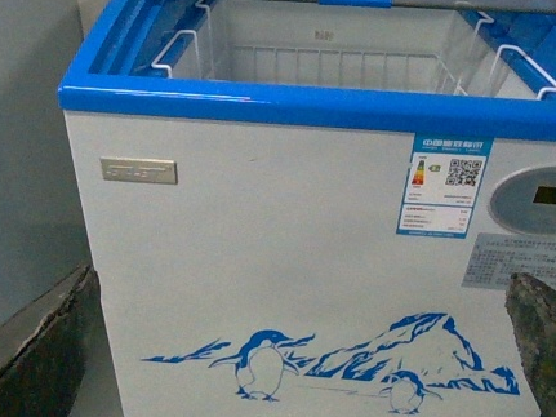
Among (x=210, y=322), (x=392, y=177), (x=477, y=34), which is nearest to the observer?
(x=392, y=177)

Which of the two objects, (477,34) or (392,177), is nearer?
(392,177)

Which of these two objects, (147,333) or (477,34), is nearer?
(147,333)

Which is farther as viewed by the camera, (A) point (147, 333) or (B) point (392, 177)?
(A) point (147, 333)

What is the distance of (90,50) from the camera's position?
0.461 metres

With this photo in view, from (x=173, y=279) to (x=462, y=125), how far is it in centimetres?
31.2

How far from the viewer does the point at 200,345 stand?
58.2cm

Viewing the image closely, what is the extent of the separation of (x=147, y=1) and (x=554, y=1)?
0.455 metres

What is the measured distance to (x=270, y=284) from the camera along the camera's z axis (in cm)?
52.2

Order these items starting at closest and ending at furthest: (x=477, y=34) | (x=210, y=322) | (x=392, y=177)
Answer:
(x=392, y=177), (x=210, y=322), (x=477, y=34)

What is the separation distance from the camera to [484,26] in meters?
0.720

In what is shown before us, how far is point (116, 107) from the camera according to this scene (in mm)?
429

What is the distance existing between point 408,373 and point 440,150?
0.930 feet

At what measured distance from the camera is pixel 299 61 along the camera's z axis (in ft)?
2.999

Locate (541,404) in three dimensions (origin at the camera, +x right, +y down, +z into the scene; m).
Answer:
(0.046, 0.034, 0.093)

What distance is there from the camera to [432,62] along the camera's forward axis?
901 mm

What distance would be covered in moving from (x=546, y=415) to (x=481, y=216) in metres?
0.392

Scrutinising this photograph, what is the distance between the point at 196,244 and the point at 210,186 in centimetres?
6.9

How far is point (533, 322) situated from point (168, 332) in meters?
0.521

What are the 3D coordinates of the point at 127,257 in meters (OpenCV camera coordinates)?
(-0.153, 0.049, 0.517)

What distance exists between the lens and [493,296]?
1.684 feet

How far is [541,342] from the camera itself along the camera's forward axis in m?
0.092

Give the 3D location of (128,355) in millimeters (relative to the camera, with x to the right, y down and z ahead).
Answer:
(-175, 171, 603)
